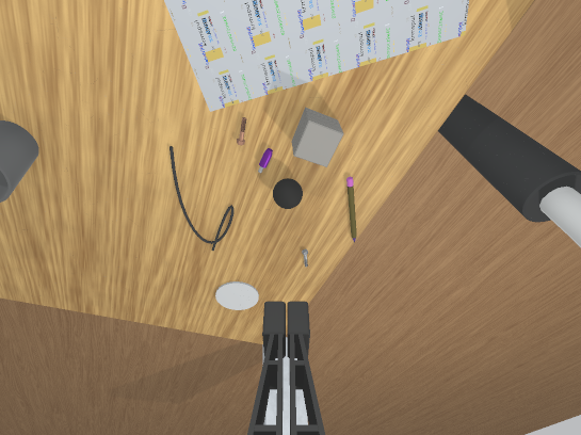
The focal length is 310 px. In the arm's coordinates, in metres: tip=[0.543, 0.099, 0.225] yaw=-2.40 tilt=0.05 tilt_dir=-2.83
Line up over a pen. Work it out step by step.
Pen: pixel (352, 207)
Going straight down, the gripper lands at: (274, 94)
Gap right in the image ≈ 0.115 m
Gap up in the image ≈ -0.160 m
Image right, in the arm's axes = (cos(yaw), sin(yaw)) = (cos(-2.40), sin(-2.40)) = (-0.737, -0.675)
Image up, in the arm's axes = (-sin(yaw), cos(yaw)) = (0.675, -0.737)
Move = gap right × image right + gap up × image up = 0.115 × (-0.737, -0.675) + (-0.160) × (0.675, -0.737) = (-0.193, 0.040) m
Goal = tip + move = (0.543, 0.099) + (-0.193, 0.040) = (0.350, 0.139) m
Distance to move = √((-0.193)² + 0.040²) = 0.197 m
Lined up to begin with (within 0.02 m)? 0.197 ≥ 0.02, so no
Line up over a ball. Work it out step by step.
Ball: pixel (287, 193)
Going straight down, the gripper lands at: (274, 94)
Gap right in the image ≈ 0.013 m
Gap up in the image ≈ -0.113 m
Image right, in the arm's axes = (cos(yaw), sin(yaw)) = (cos(-2.40), sin(-2.40)) = (-0.737, -0.675)
Image up, in the arm's axes = (-sin(yaw), cos(yaw)) = (0.675, -0.737)
Move = gap right × image right + gap up × image up = 0.013 × (-0.737, -0.675) + (-0.113) × (0.675, -0.737) = (-0.086, 0.075) m
Goal = tip + move = (0.543, 0.099) + (-0.086, 0.075) = (0.457, 0.174) m
Distance to move = √((-0.086)² + 0.075²) = 0.114 m
Lined up to begin with (within 0.02 m)? 0.114 ≥ 0.02, so no
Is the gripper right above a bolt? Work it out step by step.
Bolt: pixel (242, 131)
Going straight down, the gripper lands at: (274, 94)
Gap right in the image ≈ -0.041 m
Gap up in the image ≈ -0.041 m
Image right, in the arm's axes = (cos(yaw), sin(yaw)) = (cos(-2.40), sin(-2.40)) = (-0.737, -0.675)
Image up, in the arm's axes = (-sin(yaw), cos(yaw)) = (0.675, -0.737)
Move = gap right × image right + gap up × image up = -0.041 × (-0.737, -0.675) + (-0.041) × (0.675, -0.737) = (0.003, 0.058) m
Goal = tip + move = (0.543, 0.099) + (0.003, 0.058) = (0.546, 0.157) m
Distance to move = √(0.003² + 0.058²) = 0.058 m
Lined up (within 0.02 m)? 0.058 ≥ 0.02, so no
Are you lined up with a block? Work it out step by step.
Block: pixel (317, 138)
Going straight down, the gripper lands at: (274, 94)
Gap right in the image ≈ 0.048 m
Gap up in the image ≈ -0.035 m
Image right, in the arm's axes = (cos(yaw), sin(yaw)) = (cos(-2.40), sin(-2.40)) = (-0.737, -0.675)
Image up, in the arm's axes = (-sin(yaw), cos(yaw)) = (0.675, -0.737)
Move = gap right × image right + gap up × image up = 0.048 × (-0.737, -0.675) + (-0.035) × (0.675, -0.737) = (-0.059, -0.007) m
Goal = tip + move = (0.543, 0.099) + (-0.059, -0.007) = (0.484, 0.092) m
Distance to move = √((-0.059)² + (-0.007)²) = 0.059 m
Lined up (within 0.02 m)? 0.059 ≥ 0.02, so no
